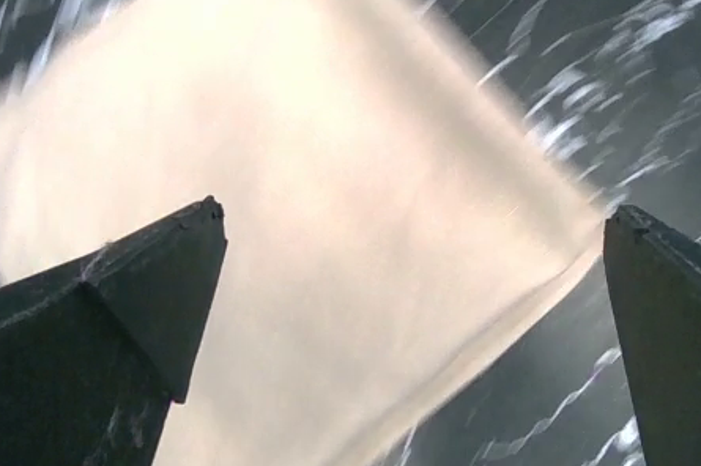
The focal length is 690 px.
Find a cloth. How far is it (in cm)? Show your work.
Location: (273, 90)
Endpoints: (112, 14), (422, 418)
Apparent span = sqrt((422 - 112)^2 + (418 - 14)^2) = 509 px
Actual span ≈ 25.7 cm
Distance from the camera = focal length * actual span / apparent span = 690 * 25.7 / 509 = 34.8 cm
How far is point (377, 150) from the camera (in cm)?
33.8
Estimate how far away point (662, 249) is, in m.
0.112
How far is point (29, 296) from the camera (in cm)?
9.2
